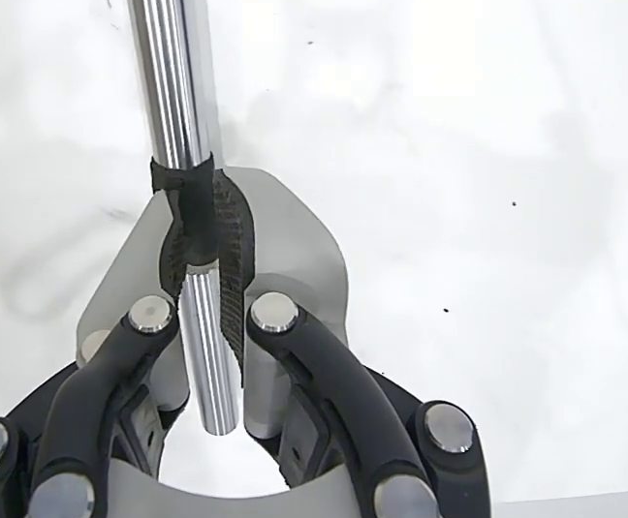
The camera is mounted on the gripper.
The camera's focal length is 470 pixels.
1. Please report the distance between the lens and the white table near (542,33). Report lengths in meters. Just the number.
0.122
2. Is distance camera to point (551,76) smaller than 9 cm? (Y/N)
N.
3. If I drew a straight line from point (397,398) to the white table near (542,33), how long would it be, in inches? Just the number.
4.1
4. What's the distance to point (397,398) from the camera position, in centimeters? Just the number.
8.5
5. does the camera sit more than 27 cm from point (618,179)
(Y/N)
N.
